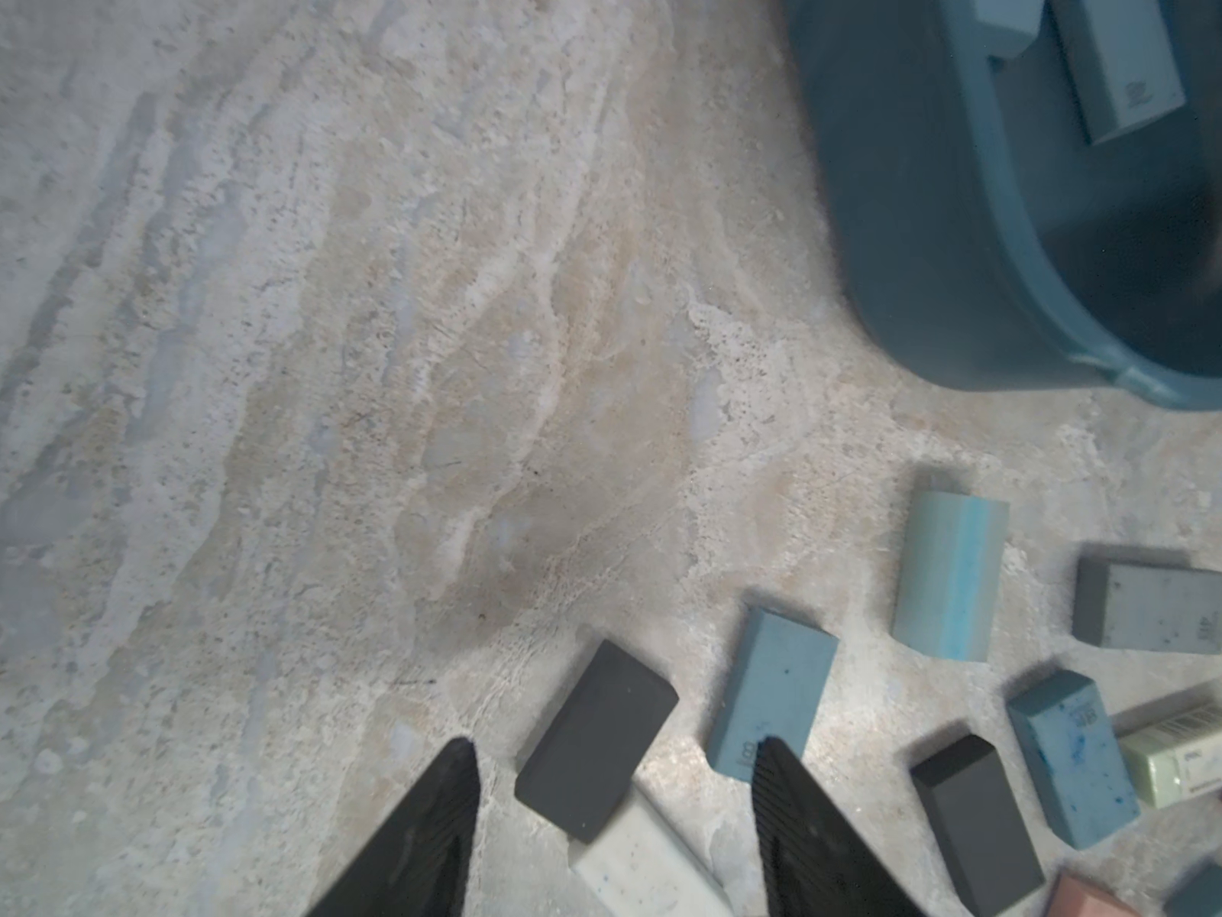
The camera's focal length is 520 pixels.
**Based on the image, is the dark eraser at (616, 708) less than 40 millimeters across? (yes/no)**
yes

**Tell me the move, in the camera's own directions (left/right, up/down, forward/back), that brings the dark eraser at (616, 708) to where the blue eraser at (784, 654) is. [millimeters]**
right 47 millimeters, then up 12 millimeters, then forward 5 millimeters

